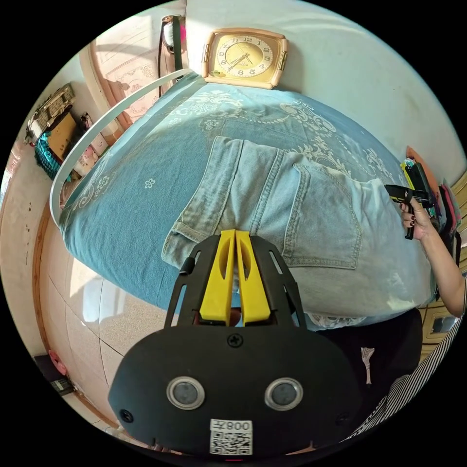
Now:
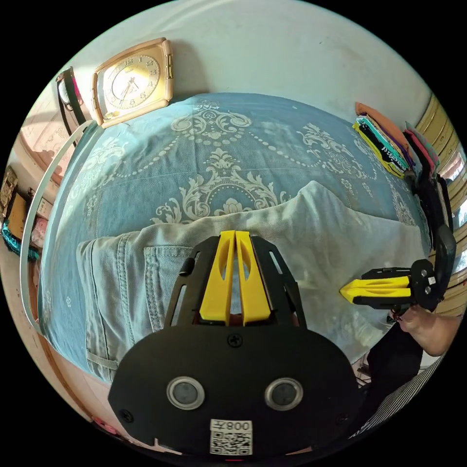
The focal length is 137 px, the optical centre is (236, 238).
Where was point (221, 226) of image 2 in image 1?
[331, 174]
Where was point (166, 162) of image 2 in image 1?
[285, 127]
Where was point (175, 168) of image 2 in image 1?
[292, 133]
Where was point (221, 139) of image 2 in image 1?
[319, 132]
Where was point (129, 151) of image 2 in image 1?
[248, 106]
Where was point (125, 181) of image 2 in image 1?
[251, 123]
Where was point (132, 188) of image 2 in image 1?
[259, 129]
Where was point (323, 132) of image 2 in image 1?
[379, 158]
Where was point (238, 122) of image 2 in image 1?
[327, 126]
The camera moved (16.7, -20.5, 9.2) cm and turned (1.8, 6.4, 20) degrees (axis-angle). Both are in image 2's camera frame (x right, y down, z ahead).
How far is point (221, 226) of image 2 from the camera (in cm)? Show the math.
In image 1: (331, 174)
Lens distortion: too large to triangulate
Estimated depth: about 21.5 cm
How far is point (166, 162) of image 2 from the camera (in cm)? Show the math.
In image 1: (285, 127)
Lens distortion: too large to triangulate
Estimated depth: about 29.0 cm
